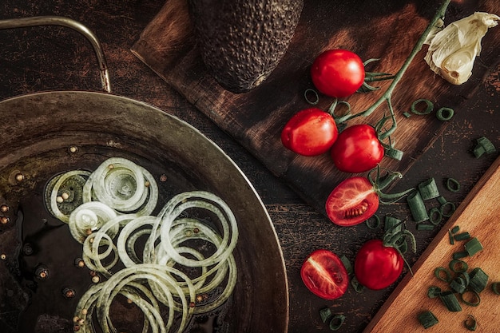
Operator: distance from the red tomato on vine at (338, 73) to the green onion piece at (417, 207)? Answer in millimeters.
Robot: 104 mm
Operator: At what distance from the camera does the tomato stem at (385, 184) appear? Answer in millimeters.
Robot: 414 mm
Operator: Depth reading at the red tomato on vine at (338, 73)? Answer in millimeters.
Robot: 398 mm
Operator: How much distance separates the camera from the cherry tomato at (310, 132)? Answer in millimeters.
Robot: 398 mm
Operator: How far is the spot at (245, 227) from where the picture was taken? Answer in millimeters.
Robot: 408 mm
